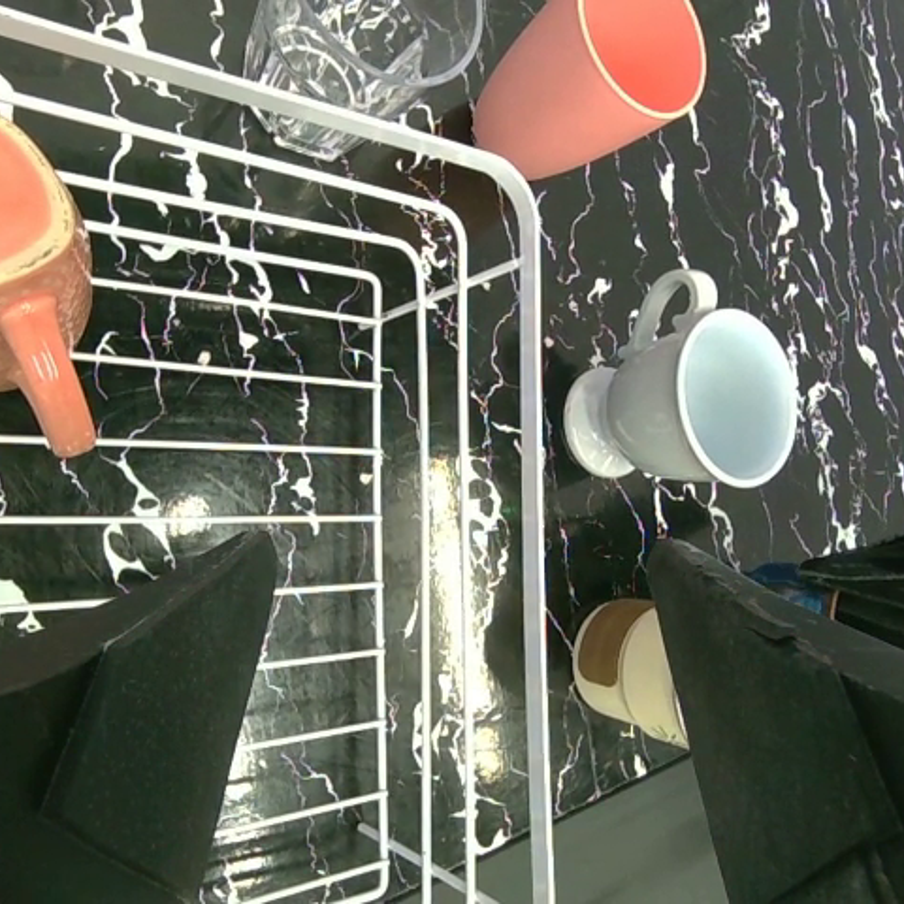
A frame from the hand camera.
Operator: How far apart are the jaw tips and the mug at x=680, y=413? Tell me briefly.
Robot: 8.2in from the fingertips.
Operator: How far ahead of the fingertips is the dish rack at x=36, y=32, measured along the gripper's pointing direction? Tell me briefly.
Robot: About 4.9in, forward only.
Operator: The dish rack, left of the hand or right of it? Tell me briefly.
Robot: Pretty sure it's left.
